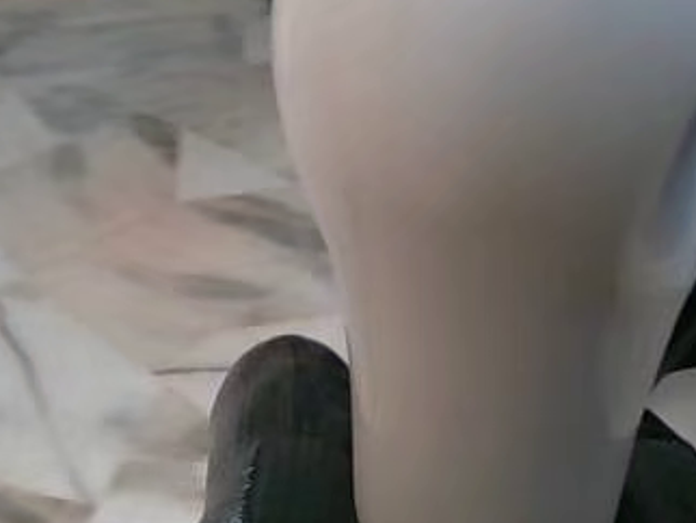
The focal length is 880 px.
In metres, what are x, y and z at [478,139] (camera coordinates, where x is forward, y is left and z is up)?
(0.061, -0.009, 0.008)

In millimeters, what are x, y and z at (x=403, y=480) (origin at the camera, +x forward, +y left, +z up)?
(60, -4, -15)

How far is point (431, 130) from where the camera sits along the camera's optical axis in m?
0.062

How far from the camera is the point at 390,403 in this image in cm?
5.8

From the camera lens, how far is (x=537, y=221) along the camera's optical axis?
6.2 centimetres

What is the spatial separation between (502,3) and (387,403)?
0.027 meters

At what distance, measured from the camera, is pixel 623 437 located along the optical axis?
0.060 metres

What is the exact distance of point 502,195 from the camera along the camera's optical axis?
6.2 centimetres

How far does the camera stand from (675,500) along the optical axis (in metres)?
0.067

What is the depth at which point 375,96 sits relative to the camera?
6.3cm

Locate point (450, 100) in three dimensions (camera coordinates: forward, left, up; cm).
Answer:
(6.0, -0.7, 1.1)

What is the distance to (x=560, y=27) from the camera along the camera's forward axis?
58mm

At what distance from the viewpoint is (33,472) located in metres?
1.070
